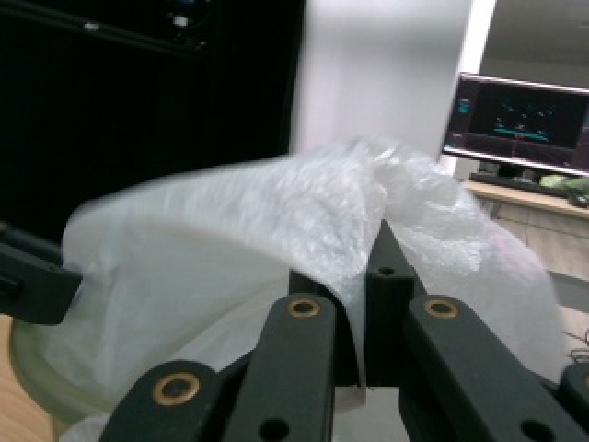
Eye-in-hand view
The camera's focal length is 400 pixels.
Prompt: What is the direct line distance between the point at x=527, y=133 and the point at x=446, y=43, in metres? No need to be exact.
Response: 0.5 m

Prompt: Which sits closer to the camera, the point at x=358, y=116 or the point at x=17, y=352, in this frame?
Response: the point at x=17, y=352

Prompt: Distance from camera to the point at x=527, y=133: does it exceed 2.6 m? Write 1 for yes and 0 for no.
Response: 0

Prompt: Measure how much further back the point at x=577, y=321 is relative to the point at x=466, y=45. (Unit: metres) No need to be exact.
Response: 0.4 m

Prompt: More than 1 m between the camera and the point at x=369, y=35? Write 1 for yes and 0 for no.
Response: 1

